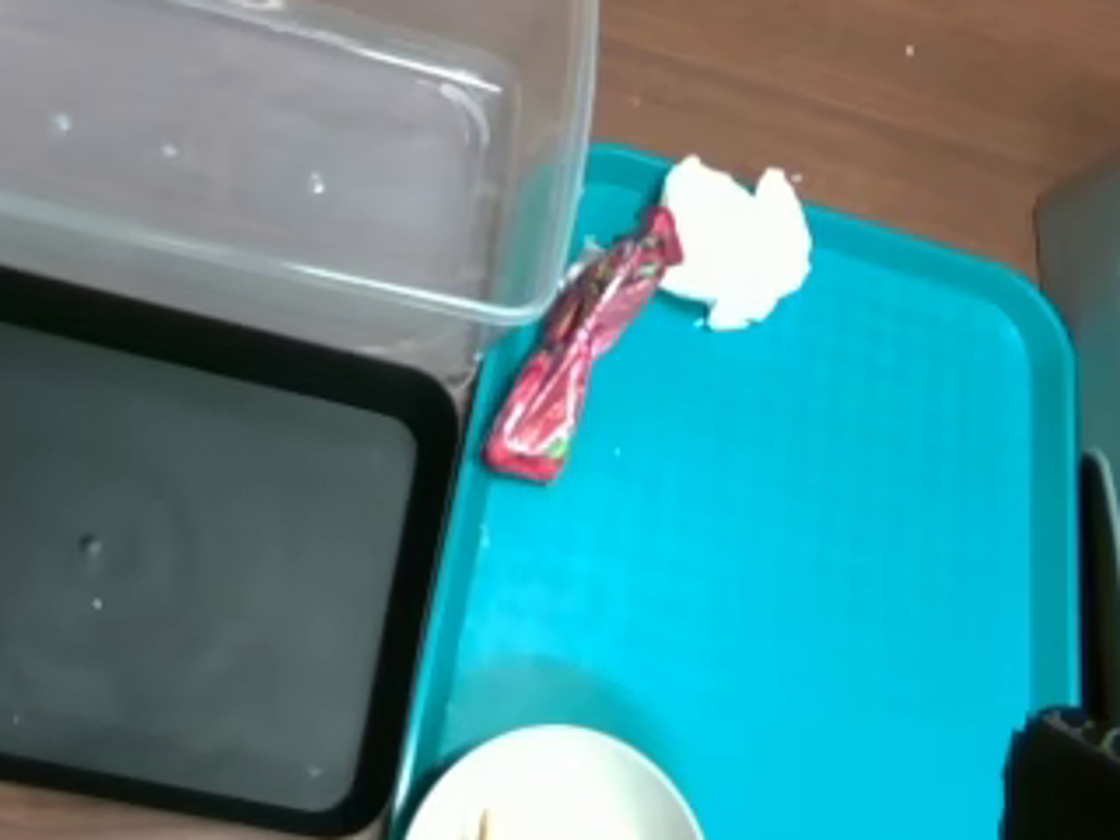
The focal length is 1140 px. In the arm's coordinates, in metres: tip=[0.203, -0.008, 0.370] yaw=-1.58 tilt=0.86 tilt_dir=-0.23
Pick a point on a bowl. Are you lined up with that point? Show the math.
Bowl: pixel (554, 806)
Spot straight below the gripper: (215, 787)
Gap right in the image: about 0.129 m
Gap up in the image: about -0.005 m
Image right, in the arm's axes = (cos(yaw), sin(yaw)) = (cos(-1.58), sin(-1.58)) = (-0.009, -1.000)
Image up, in the arm's axes = (-sin(yaw), cos(yaw)) = (1.000, -0.009)
Move = gap right * image right + gap up * image up = 0.129 * (-0.009, -1.000) + (-0.005) * (1.000, -0.009) = (-0.006, -0.129) m
Target = tip + move = (0.203, -0.008) + (-0.006, -0.129) = (0.197, -0.137) m
Length of the move = sqrt((-0.006)^2 + (-0.129)^2) = 0.129 m
Lined up (within 0.02 m)? 0.129 >= 0.02, so no
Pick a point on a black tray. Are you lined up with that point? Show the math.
Black tray: pixel (64, 505)
Spot straight below the gripper: (215, 787)
Gap right in the image: about -0.070 m
Gap up in the image: about 0.105 m
Image right, in the arm's axes = (cos(yaw), sin(yaw)) = (cos(-1.58), sin(-1.58)) = (-0.009, -1.000)
Image up, in the arm's axes = (-sin(yaw), cos(yaw)) = (1.000, -0.009)
Move = gap right * image right + gap up * image up = -0.070 * (-0.009, -1.000) + 0.105 * (1.000, -0.009) = (0.106, 0.069) m
Target = tip + move = (0.203, -0.008) + (0.106, 0.069) = (0.309, 0.061) m
Length of the move = sqrt(0.106^2 + 0.069^2) = 0.126 m
Lined up (within 0.02 m)? 0.126 >= 0.02, so no
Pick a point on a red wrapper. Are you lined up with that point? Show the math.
Red wrapper: pixel (610, 292)
Spot straight below the gripper: (215, 787)
Gap right in the image: about 0.152 m
Gap up in the image: about 0.210 m
Image right, in the arm's axes = (cos(yaw), sin(yaw)) = (cos(-1.58), sin(-1.58)) = (-0.009, -1.000)
Image up, in the arm's axes = (-sin(yaw), cos(yaw)) = (1.000, -0.009)
Move = gap right * image right + gap up * image up = 0.152 * (-0.009, -1.000) + 0.210 * (1.000, -0.009) = (0.209, -0.154) m
Target = tip + move = (0.203, -0.008) + (0.209, -0.154) = (0.412, -0.162) m
Length of the move = sqrt(0.209^2 + (-0.154)^2) = 0.260 m
Lined up (within 0.02 m)? 0.260 >= 0.02, so no
